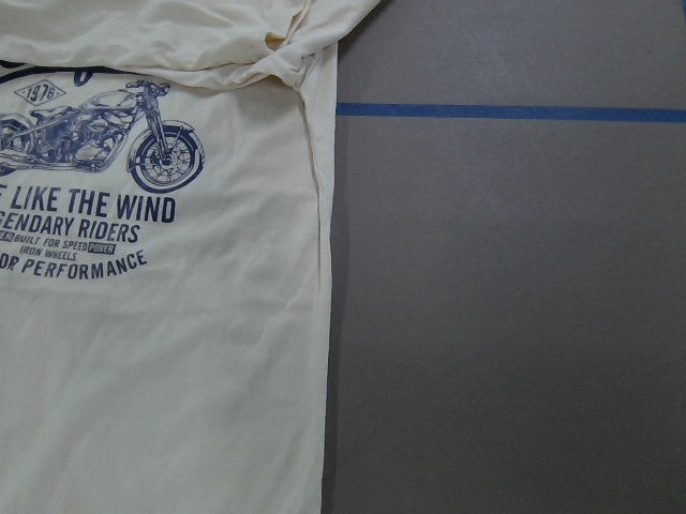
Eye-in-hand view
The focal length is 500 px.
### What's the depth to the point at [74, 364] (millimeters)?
The camera is 304 mm from the point at [74, 364].

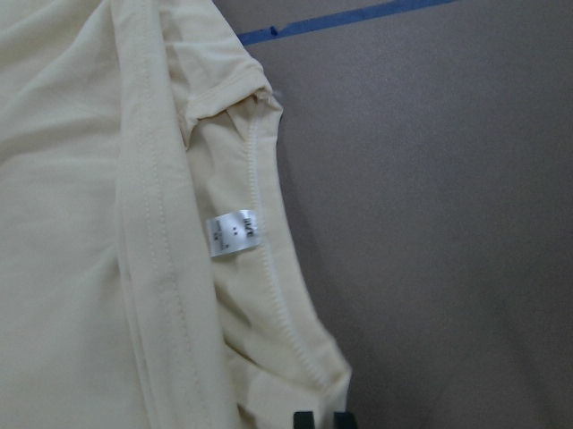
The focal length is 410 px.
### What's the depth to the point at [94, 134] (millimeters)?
The camera is 242 mm from the point at [94, 134].

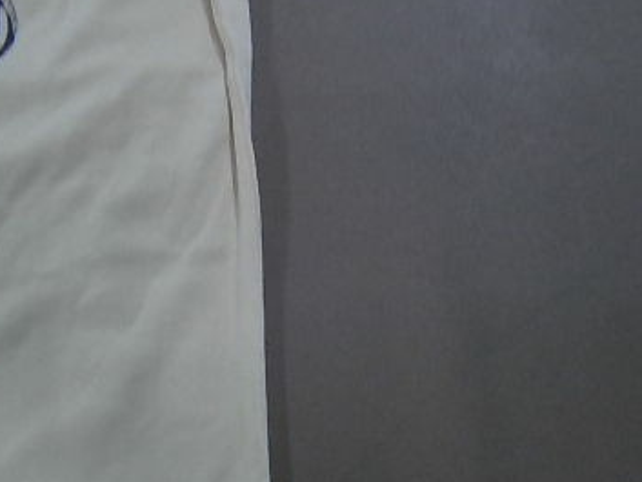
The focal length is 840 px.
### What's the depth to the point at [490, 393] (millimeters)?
The camera is 276 mm from the point at [490, 393].

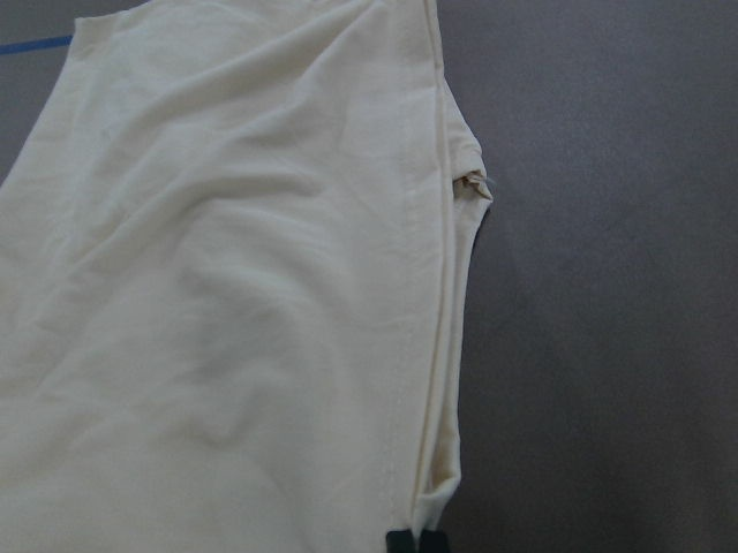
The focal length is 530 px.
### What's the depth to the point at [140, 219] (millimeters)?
The camera is 300 mm from the point at [140, 219].

